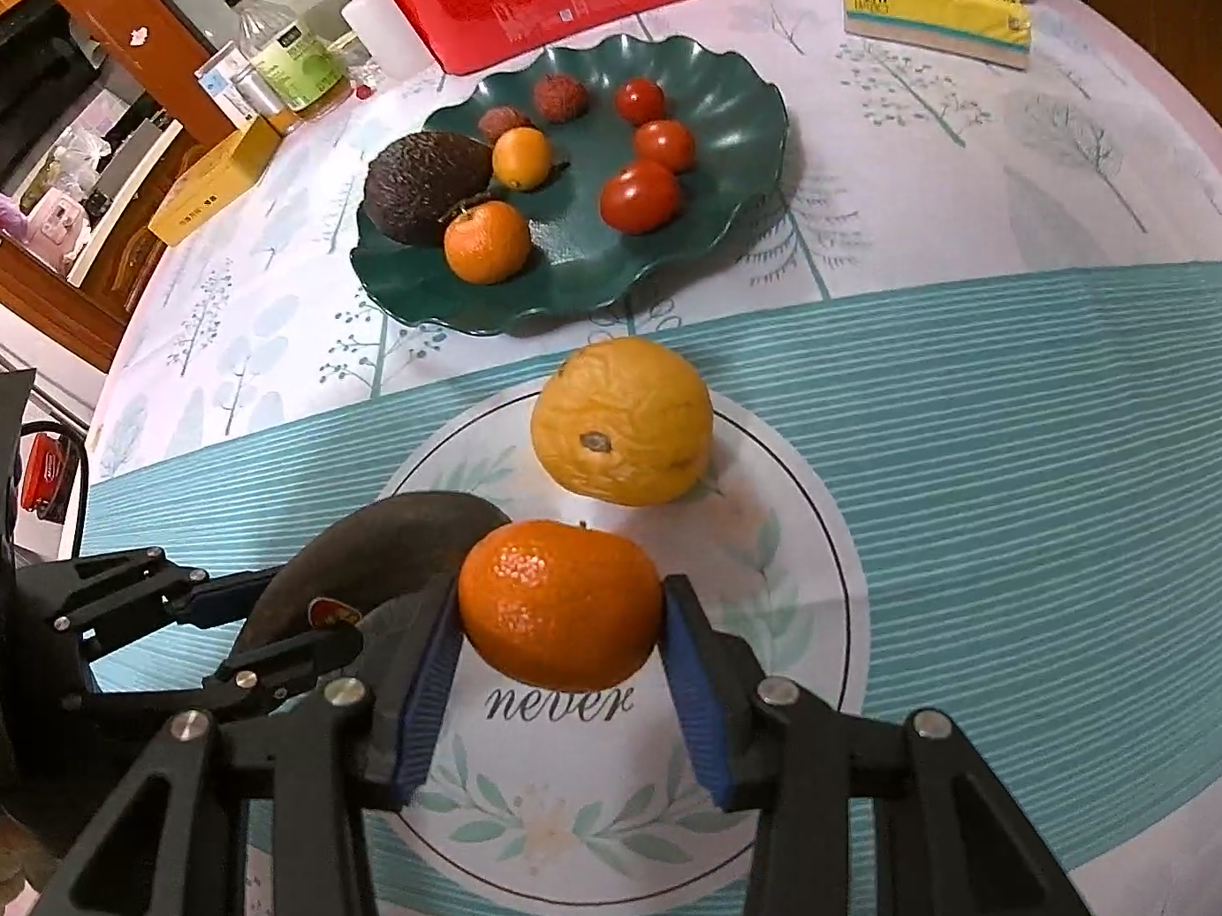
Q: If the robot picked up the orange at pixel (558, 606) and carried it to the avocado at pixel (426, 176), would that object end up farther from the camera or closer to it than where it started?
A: farther
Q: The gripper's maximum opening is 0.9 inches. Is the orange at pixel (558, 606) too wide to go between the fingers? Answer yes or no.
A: yes
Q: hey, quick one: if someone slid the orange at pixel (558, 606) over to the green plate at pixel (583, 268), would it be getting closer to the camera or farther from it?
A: farther
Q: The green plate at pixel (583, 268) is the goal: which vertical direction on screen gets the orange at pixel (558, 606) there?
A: up
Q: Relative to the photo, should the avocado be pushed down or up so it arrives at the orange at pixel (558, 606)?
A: down
